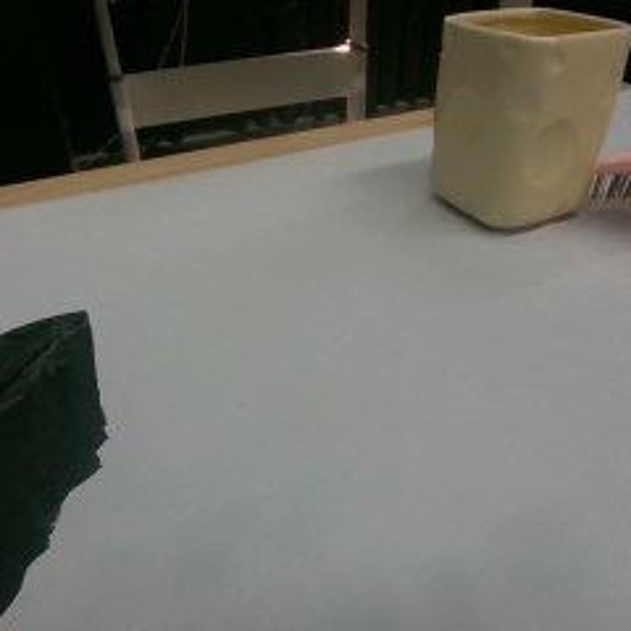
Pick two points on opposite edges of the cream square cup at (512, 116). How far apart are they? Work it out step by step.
Physical size ≈ 9.9 cm
Endpoints: (434, 107), (606, 128)
Size in the image = sqrt((606 - 434)^2 + (128 - 107)^2) = 173 px
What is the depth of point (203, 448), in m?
0.216
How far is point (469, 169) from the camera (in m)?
0.343
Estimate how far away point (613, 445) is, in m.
0.216
